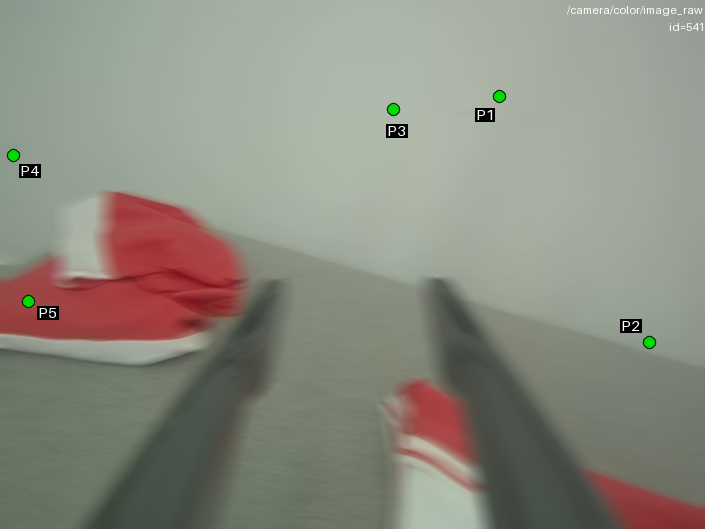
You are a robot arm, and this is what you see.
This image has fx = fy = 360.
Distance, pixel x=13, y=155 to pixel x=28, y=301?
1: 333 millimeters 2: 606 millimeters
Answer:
2
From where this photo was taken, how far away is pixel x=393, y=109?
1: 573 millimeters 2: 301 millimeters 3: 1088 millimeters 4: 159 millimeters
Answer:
1
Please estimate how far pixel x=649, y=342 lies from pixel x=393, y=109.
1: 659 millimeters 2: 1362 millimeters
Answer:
1
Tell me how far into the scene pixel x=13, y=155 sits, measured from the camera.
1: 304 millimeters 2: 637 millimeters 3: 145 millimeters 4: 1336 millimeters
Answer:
2
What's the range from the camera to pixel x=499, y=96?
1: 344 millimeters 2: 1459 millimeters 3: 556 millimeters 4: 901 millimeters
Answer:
3
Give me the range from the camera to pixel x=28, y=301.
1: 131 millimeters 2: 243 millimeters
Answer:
2
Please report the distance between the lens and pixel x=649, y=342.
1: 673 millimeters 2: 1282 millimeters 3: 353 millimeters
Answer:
1
